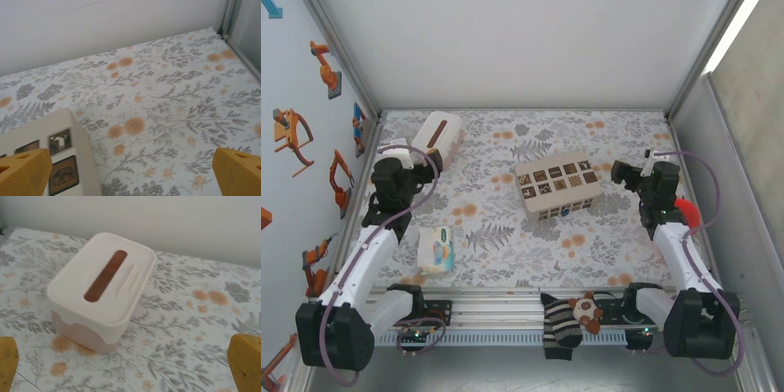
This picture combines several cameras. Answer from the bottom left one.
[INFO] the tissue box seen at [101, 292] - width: 0.123 m
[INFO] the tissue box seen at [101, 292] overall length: 0.203 m
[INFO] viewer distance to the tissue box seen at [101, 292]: 0.325 m
